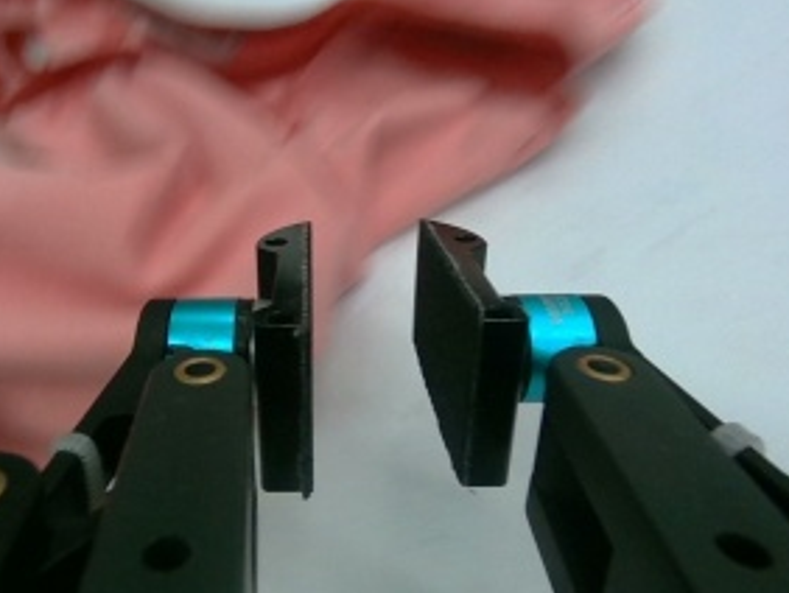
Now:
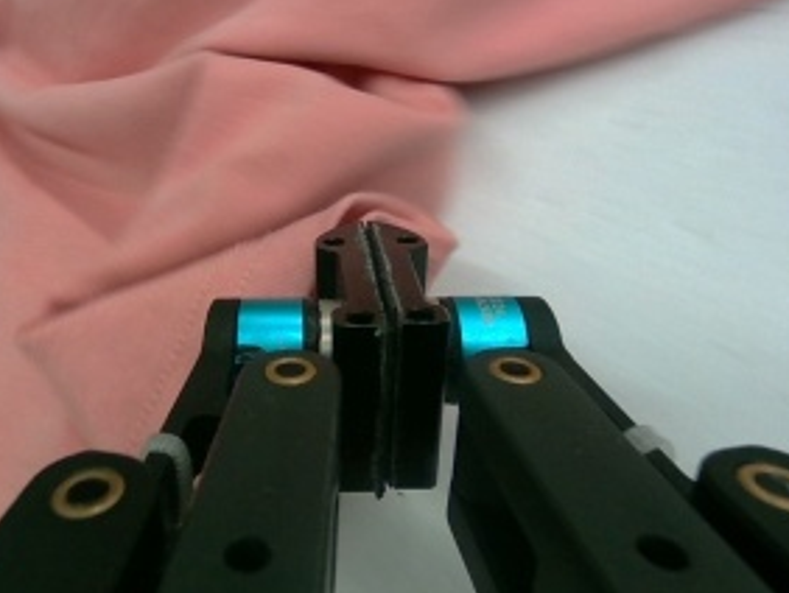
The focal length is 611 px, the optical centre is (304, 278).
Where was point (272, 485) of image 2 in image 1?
on the gripper
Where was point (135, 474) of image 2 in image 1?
on the gripper
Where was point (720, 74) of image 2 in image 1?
hidden
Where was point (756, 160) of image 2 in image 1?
hidden
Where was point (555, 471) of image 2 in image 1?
on the gripper
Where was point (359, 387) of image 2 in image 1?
on the gripper
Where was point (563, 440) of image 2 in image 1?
on the gripper
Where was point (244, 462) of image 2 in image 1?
on the gripper
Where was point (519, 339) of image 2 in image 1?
on the gripper
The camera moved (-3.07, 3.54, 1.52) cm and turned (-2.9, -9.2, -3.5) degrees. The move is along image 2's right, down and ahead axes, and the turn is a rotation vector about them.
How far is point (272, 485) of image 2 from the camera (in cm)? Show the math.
In image 1: it moves with the camera, so can't triangulate
Estimated depth ≈ 5.4 cm
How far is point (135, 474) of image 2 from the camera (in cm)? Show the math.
In image 1: it moves with the camera, so can't triangulate
Estimated depth ≈ 5.7 cm
